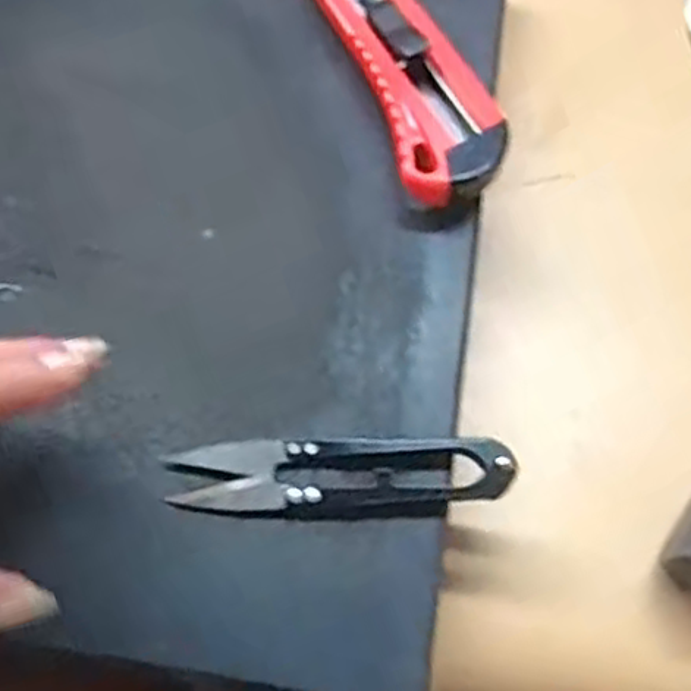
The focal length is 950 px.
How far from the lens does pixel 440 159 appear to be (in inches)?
12.31

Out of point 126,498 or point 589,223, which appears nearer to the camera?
point 126,498

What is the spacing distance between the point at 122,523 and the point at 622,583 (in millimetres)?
149

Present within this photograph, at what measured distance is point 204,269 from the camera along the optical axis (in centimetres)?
31.1

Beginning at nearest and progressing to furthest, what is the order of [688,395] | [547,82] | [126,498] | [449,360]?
[126,498], [449,360], [688,395], [547,82]

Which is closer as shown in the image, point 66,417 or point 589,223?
point 66,417

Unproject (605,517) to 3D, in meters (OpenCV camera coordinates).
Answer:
(0.081, 0.054, 0.299)

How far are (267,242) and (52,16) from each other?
0.129 m

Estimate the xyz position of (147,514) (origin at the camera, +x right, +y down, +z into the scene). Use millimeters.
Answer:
(-58, 49, 271)

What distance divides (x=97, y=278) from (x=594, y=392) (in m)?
0.172

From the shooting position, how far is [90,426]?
0.281 metres

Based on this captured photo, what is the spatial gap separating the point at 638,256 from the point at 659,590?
0.428ft

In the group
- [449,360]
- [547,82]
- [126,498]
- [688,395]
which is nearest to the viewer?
[126,498]

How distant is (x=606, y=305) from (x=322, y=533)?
142 millimetres

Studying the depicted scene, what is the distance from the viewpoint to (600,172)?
36.9 cm

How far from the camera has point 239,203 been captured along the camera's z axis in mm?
321

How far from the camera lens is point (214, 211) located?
31.9 cm

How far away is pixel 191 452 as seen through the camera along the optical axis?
27.6cm

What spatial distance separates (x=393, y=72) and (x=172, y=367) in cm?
13.0

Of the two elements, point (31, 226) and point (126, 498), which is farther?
point (31, 226)

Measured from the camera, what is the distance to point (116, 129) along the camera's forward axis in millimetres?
330

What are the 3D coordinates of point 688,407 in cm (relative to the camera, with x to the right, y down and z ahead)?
(11.7, 2.1, 32.8)

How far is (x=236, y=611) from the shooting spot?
26.0 centimetres
